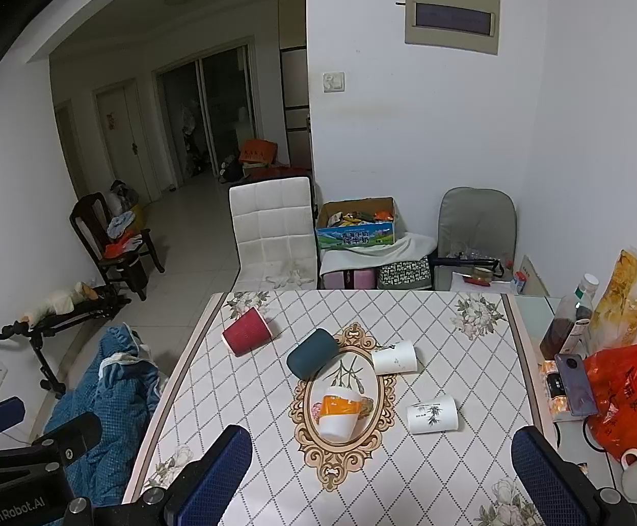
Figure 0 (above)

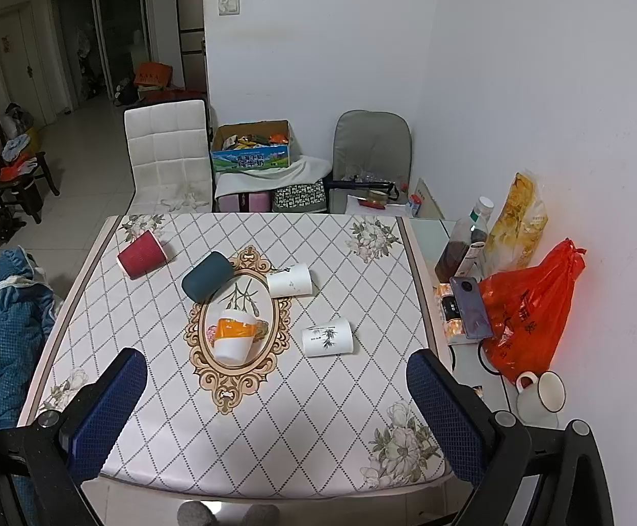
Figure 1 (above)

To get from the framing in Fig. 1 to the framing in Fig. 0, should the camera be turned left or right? left
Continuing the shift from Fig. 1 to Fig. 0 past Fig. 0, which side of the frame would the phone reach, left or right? right
